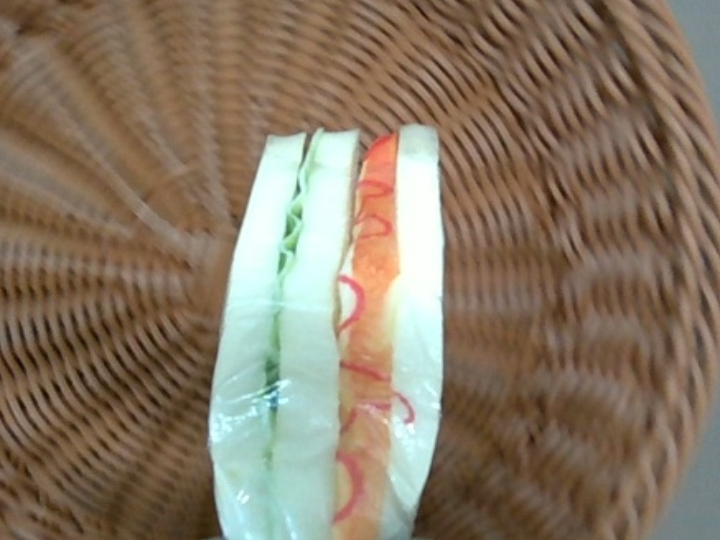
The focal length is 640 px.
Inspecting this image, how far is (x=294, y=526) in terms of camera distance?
4.53 inches

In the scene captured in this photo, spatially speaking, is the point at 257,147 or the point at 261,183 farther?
the point at 257,147

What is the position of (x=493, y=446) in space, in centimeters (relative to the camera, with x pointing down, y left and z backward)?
(6.5, -4.9, -22.9)

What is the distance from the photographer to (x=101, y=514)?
227mm

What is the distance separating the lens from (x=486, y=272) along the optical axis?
0.736 feet

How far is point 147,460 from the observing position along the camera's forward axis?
0.738 ft

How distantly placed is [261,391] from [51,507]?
5.98 inches

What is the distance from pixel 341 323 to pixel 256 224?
0.032 metres

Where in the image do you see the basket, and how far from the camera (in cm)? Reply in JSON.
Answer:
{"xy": [33, 267], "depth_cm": 21.8}

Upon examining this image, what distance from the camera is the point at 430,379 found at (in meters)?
0.129

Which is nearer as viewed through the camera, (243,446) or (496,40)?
(243,446)

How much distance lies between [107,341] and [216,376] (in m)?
0.111

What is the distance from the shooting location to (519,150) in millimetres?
223

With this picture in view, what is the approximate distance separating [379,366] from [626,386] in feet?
0.355

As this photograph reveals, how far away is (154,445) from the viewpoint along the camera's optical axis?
0.225 meters

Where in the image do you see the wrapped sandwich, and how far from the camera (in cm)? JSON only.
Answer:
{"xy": [327, 399], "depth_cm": 12.5}

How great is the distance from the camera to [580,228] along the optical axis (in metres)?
0.217

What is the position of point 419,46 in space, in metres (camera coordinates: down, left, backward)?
(-0.075, -0.020, -0.220)
